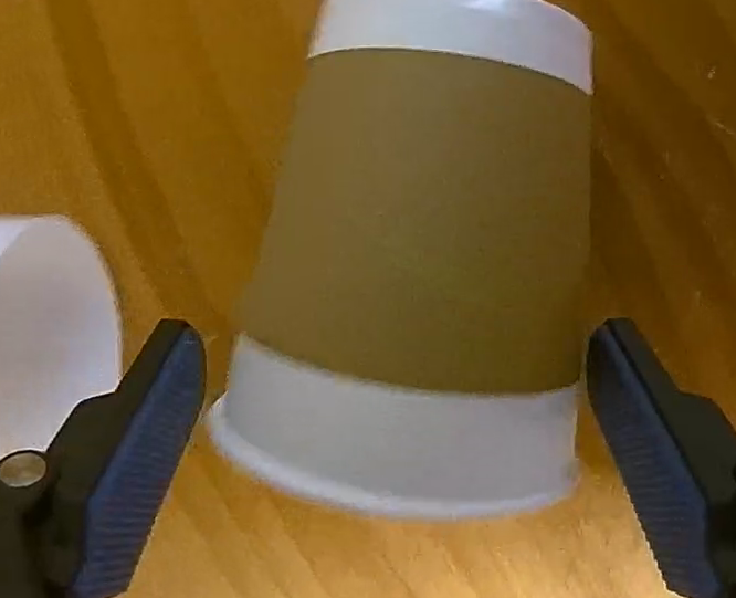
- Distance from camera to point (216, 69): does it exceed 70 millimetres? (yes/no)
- yes
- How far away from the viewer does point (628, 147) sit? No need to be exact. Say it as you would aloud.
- one hundred forty-four millimetres
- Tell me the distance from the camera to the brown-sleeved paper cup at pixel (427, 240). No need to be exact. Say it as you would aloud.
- ninety millimetres
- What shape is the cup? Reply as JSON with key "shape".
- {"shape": "tapered cylinder"}
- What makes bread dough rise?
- yeast
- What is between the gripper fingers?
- a paper cup with a brown band
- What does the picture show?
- A white paper cup with a brown band sits on a wooden surface between two dark gripper fingers, with part of a white object at the left edge.
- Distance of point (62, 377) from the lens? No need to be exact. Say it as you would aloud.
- one hundred sixty-one millimetres
